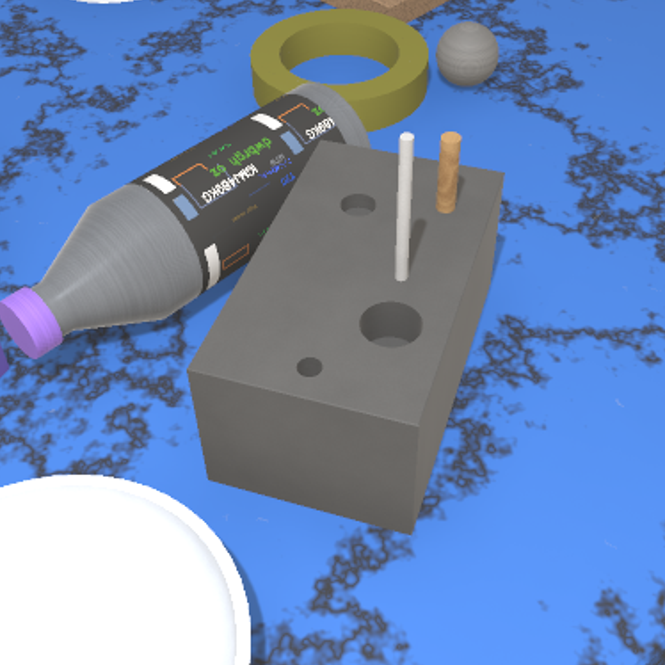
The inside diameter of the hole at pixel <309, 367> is 1.0 cm.
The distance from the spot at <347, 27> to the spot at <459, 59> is 8.7 cm.
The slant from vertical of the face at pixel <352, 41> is 0 deg.
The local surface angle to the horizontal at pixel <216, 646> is 45 deg.
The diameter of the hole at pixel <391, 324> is 2.5 cm.
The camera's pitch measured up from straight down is 44 deg.
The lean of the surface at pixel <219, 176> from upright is 66 deg.
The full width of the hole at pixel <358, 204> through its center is 1.6 cm.
